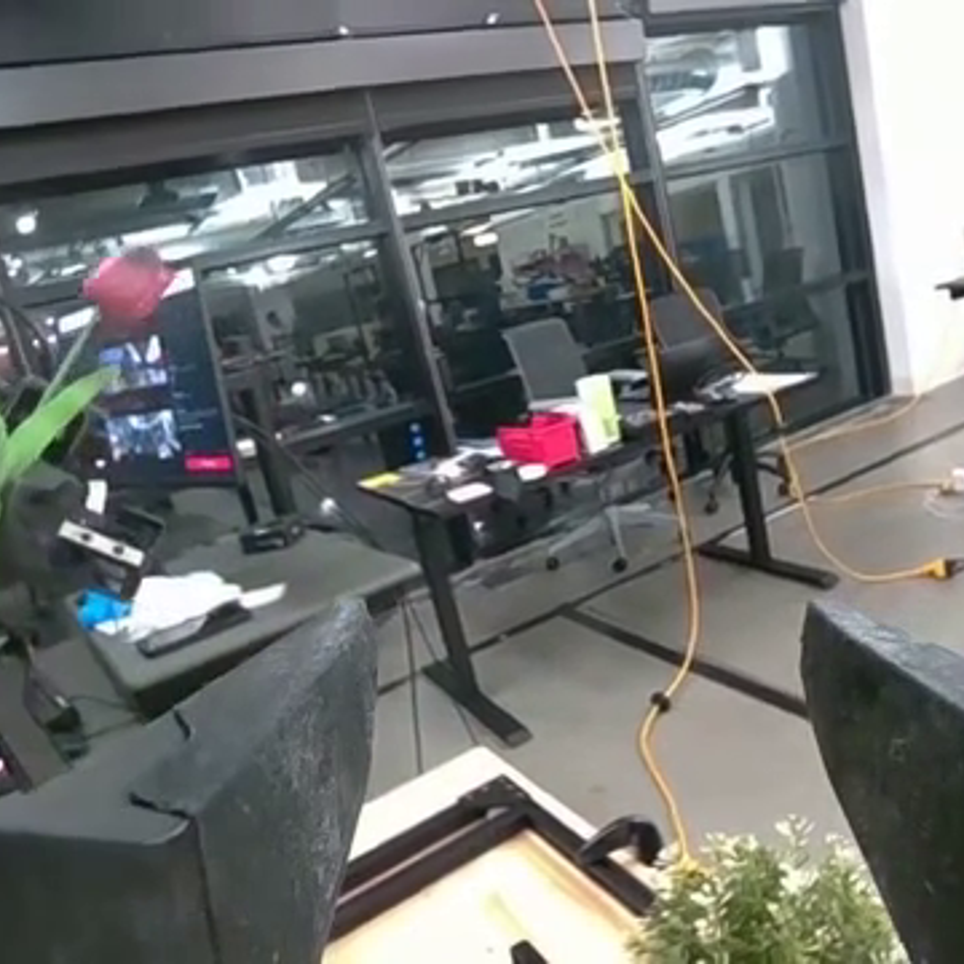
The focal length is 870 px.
Compute the x-y correction (gripper frame, no approach) needed to point the gripper at the bushy green plant near (769, 901). A rough figure will do. Answer: right by 11 centimeters / down by 30 centimeters
In the approach direction, what's the distance between the fingertips and the bushy green plant near (769, 901)? A rough figure will do. Answer: 24 centimeters
